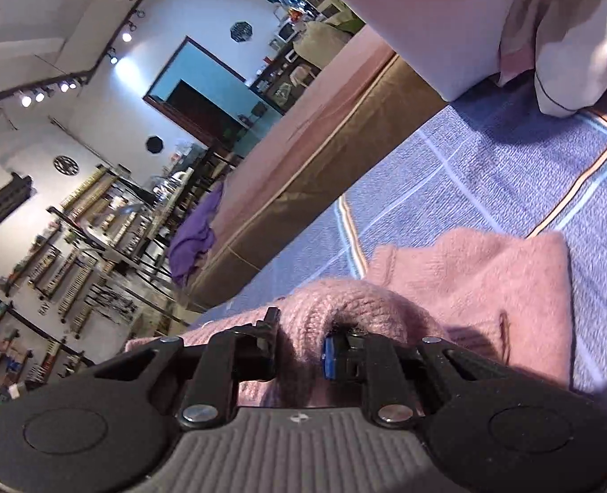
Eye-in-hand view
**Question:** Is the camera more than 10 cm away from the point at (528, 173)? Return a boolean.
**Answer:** true

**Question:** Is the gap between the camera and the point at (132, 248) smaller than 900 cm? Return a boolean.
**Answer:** true

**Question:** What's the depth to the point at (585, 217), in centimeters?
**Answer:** 18.3 cm

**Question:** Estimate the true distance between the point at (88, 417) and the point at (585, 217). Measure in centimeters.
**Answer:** 29.2 cm

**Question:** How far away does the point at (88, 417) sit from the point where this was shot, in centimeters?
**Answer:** 4.8 cm

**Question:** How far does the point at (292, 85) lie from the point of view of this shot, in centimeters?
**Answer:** 444.1 cm

